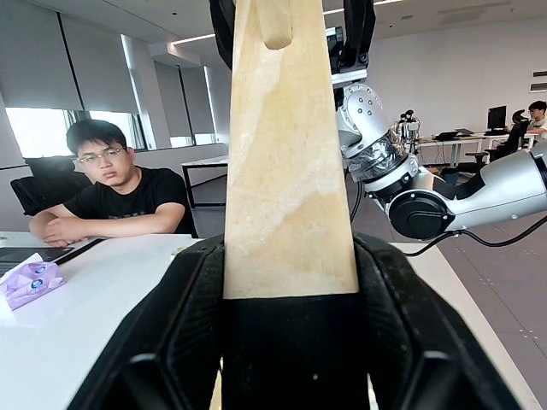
**What is the distance between the camera and the spot at x=172, y=196? Use m. A rough figure will do.**
Approximately 1.04 metres.

**What is the distance between the camera and the spot at x=333, y=148? Use m. A rough figure will do.**
Approximately 0.08 metres.

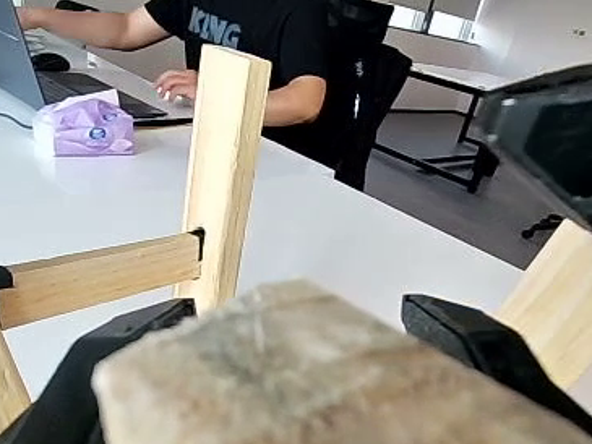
**What is the distance between the camera and the spot at x=367, y=217? Use m. A rough figure will do.**
Approximately 0.72 metres.

**What is the distance between the camera and the spot at x=458, y=261? Use m. A rough figure will do.**
Approximately 0.64 metres.

